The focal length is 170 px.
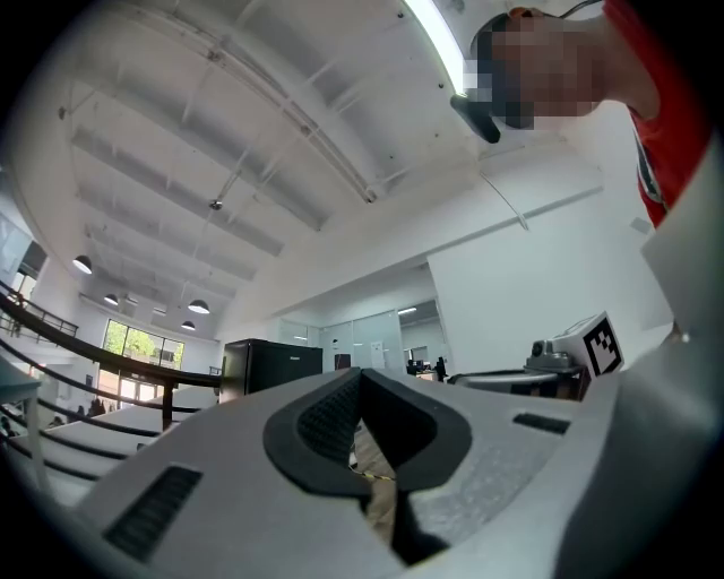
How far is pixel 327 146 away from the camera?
5.914 feet

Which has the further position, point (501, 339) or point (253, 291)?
point (253, 291)

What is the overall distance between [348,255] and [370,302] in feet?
6.559

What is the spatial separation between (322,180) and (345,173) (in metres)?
0.514

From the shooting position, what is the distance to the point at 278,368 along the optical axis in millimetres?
690

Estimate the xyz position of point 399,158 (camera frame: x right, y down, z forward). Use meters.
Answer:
(0.564, -1.921, 2.158)

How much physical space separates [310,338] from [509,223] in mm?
5039

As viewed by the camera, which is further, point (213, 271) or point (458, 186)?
point (213, 271)

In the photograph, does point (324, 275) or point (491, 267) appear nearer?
point (491, 267)

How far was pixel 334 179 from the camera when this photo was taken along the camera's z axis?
2.508 metres

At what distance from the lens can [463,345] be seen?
1.376 meters

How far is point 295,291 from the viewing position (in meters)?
3.211

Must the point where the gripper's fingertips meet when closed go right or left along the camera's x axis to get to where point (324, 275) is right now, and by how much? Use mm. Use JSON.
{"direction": "left", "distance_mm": 650}

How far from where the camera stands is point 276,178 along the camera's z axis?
237.3 centimetres

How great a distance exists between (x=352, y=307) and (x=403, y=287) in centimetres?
149.4

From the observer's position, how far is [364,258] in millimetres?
2430

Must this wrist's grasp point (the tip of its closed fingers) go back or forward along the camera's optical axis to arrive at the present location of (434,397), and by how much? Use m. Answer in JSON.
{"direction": "back", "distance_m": 0.045}

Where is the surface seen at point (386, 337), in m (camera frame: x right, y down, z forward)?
(0.574, 1.179, 3.910)

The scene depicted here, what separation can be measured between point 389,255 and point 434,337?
2.662 metres

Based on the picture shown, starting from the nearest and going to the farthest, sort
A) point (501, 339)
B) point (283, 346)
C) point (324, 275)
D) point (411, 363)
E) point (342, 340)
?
point (283, 346), point (501, 339), point (324, 275), point (411, 363), point (342, 340)

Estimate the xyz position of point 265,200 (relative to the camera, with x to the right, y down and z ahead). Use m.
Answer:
(-1.750, -1.579, 2.660)

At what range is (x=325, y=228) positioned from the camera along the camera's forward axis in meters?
3.314

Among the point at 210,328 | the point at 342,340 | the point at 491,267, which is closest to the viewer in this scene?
the point at 491,267

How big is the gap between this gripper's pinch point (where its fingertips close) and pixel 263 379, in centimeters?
73.4

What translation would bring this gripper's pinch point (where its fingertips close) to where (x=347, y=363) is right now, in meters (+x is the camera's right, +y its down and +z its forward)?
(-0.188, 0.922, 1.967)

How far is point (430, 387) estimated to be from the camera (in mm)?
75

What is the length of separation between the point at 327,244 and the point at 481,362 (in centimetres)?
288.1
